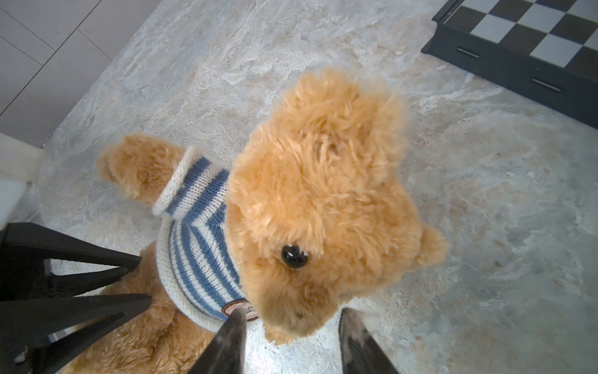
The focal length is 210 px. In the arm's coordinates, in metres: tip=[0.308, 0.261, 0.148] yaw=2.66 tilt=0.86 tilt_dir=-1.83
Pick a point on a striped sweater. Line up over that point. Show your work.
Striped sweater: at (196, 266)
Going straight down, the gripper lands at: (318, 302)
Gap right in the picture: about -0.069 m
Gap up in the picture: about 0.027 m
Picture right, in the arm's axes = (cos(yaw), sin(yaw)) = (cos(2.66), sin(2.66)) = (-0.886, 0.463)
Picture up, in the arm's axes = (-sin(yaw), cos(yaw)) = (-0.463, -0.886)
Move = gap right * picture right + gap up * picture up = -0.069 * (-0.886, 0.463) + 0.027 * (-0.463, -0.886) = (0.049, -0.056) m
New position = tip + move = (0.308, 0.261) + (0.049, -0.056) = (0.357, 0.205) m
Length of the move = sqrt(0.049^2 + (-0.056)^2) = 0.074 m
Lined up already (within 0.02 m)? 0.074 >= 0.02, so no
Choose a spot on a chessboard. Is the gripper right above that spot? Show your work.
Chessboard: at (528, 43)
Going straight down, the gripper lands at: (318, 302)
Gap right in the picture: about 0.215 m
Gap up in the picture: about 0.213 m
Picture right, in the arm's axes = (cos(yaw), sin(yaw)) = (cos(2.66), sin(2.66)) = (-0.886, 0.463)
Picture up, in the arm's axes = (-sin(yaw), cos(yaw)) = (-0.463, -0.886)
Move = gap right * picture right + gap up * picture up = 0.215 * (-0.886, 0.463) + 0.213 * (-0.463, -0.886) = (-0.289, -0.089) m
New position = tip + move = (0.308, 0.261) + (-0.289, -0.089) = (0.019, 0.172) m
Length of the move = sqrt((-0.289)^2 + (-0.089)^2) = 0.302 m
Lined up (within 0.02 m)? 0.302 >= 0.02, so no
